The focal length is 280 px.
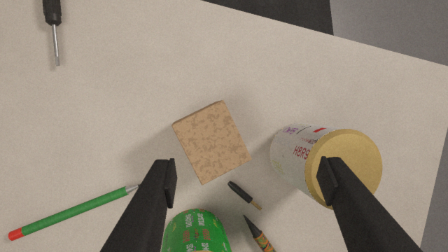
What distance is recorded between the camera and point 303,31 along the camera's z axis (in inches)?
13.68

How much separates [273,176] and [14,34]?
0.332 metres

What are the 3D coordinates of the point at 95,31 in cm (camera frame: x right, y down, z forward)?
(-14.2, -10.4, 31.3)

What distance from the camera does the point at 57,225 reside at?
320 millimetres

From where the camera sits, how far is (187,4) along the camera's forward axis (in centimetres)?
32.6

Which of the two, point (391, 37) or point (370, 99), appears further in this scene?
point (391, 37)

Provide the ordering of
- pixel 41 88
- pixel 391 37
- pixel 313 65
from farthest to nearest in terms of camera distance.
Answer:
pixel 391 37 → pixel 313 65 → pixel 41 88

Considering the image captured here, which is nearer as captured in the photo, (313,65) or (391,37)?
(313,65)

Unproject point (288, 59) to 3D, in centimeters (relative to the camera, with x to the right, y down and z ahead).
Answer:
(7.8, -8.2, 34.7)

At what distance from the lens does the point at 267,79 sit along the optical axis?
0.345m

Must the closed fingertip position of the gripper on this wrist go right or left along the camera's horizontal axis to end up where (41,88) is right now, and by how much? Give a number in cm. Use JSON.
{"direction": "left", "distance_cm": 20.9}

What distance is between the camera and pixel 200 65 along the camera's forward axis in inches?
13.08

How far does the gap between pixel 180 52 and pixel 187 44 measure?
0.52 inches

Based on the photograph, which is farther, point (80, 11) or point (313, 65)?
point (313, 65)

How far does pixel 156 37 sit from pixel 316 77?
200mm

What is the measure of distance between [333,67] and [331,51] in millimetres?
20

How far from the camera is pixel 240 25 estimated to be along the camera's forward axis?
33.6 cm

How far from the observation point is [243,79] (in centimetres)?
34.0

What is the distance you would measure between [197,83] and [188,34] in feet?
0.185

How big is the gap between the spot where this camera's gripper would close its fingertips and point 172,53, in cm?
24.3

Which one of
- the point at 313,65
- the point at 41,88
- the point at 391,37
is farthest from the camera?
the point at 391,37

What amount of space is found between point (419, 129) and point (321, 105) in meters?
0.145

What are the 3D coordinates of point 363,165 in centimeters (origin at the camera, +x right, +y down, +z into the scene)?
(12.3, 3.4, 24.9)

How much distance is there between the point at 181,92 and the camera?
33.1 centimetres

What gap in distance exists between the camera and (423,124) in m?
0.379

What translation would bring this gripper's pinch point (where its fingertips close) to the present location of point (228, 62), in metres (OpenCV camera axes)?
(-0.004, -0.093, 0.220)
